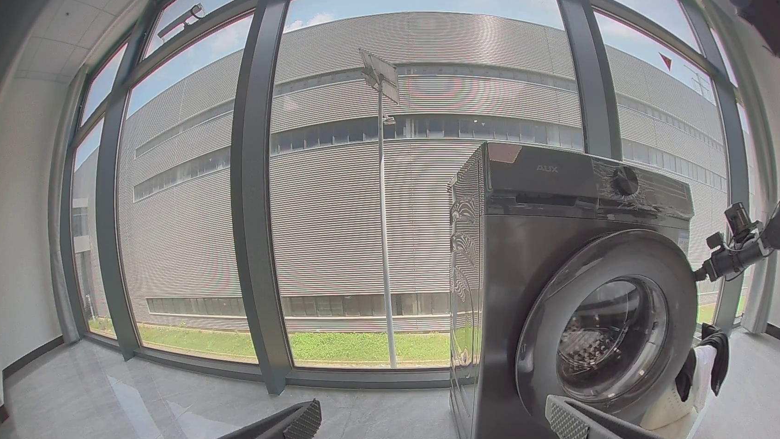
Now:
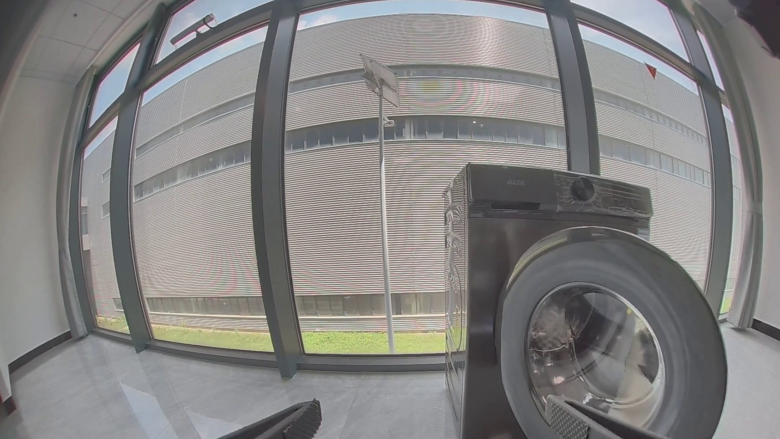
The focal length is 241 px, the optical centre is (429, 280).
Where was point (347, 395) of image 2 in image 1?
[340, 416]
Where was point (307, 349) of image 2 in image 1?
[298, 362]
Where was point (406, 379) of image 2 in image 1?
[406, 397]
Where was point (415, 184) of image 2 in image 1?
[415, 178]
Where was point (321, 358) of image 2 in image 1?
[312, 372]
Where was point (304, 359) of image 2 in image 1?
[294, 373]
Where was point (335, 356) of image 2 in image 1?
[328, 370]
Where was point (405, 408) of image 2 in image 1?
[404, 433]
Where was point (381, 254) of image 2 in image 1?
[380, 255]
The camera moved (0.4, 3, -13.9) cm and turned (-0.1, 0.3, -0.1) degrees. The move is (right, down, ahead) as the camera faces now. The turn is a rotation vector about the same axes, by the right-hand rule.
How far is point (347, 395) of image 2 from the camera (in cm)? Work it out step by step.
In image 1: (340, 416)
Lens distortion: too large to triangulate
Depth ≈ 100.4 cm
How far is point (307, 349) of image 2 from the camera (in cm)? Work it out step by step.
In image 1: (298, 362)
Lens distortion: too large to triangulate
Depth ≈ 125.2 cm
